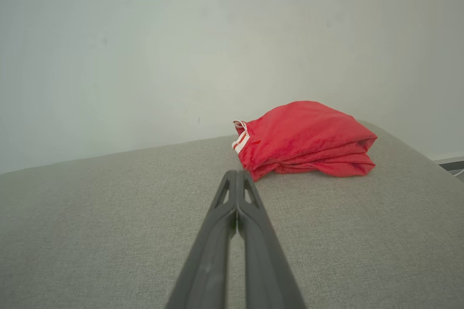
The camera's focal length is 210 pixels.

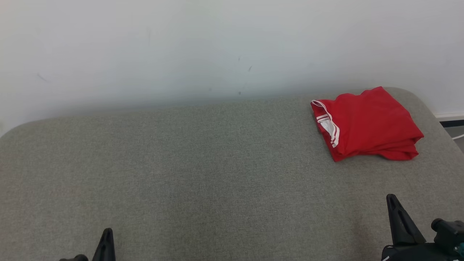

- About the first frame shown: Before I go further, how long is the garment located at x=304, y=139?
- ~21.0cm
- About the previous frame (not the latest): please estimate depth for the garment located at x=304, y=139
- ~30.6cm
